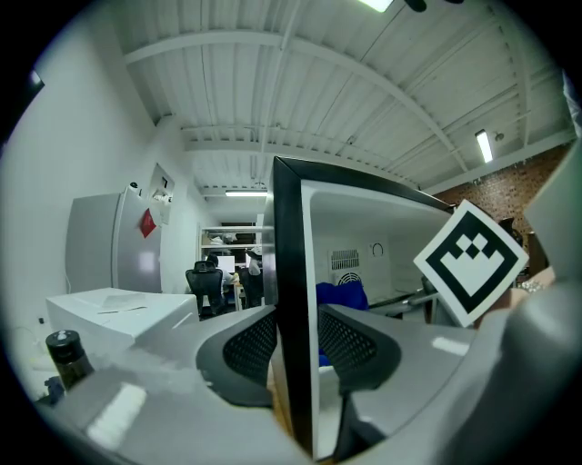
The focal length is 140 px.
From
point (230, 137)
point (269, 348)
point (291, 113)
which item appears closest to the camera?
point (269, 348)

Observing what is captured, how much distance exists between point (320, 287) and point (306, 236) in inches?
3.63

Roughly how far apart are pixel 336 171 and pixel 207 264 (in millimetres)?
2097

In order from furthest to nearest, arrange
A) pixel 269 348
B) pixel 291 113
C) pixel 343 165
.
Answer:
pixel 343 165 > pixel 291 113 > pixel 269 348

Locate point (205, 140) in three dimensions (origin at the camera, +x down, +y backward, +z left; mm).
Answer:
(-1528, -1672, 1427)

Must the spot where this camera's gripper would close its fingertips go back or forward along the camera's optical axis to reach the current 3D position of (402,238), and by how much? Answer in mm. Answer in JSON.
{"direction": "forward", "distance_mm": 237}

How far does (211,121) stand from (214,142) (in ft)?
1.263

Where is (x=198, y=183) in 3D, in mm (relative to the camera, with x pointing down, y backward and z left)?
(-1274, -2724, 2308)

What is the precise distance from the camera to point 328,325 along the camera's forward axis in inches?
3.28

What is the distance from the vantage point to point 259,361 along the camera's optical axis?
7.0 cm

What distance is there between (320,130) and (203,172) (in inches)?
93.91

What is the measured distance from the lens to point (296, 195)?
0.102 meters

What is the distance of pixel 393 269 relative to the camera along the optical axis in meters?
0.374

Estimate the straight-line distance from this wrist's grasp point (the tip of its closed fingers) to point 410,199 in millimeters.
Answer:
182

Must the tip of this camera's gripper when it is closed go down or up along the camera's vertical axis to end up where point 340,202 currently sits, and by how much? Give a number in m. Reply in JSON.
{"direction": "up", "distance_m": 0.090}

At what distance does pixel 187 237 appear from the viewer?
2138 mm

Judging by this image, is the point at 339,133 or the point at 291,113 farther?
the point at 339,133

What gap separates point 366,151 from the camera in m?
2.092

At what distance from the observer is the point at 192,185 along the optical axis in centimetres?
234.7

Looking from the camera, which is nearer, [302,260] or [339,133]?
[302,260]

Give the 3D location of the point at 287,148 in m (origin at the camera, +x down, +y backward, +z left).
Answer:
(-1.454, -2.025, 0.141)

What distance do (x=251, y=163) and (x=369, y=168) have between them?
2.389 meters

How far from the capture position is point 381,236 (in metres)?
0.389

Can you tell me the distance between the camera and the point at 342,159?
2.316 metres

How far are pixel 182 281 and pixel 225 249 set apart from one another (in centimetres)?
143.4

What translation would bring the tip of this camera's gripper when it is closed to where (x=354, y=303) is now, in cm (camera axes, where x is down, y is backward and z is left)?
(2.9, -4.2, -6.3)

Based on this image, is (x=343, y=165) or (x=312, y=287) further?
(x=343, y=165)
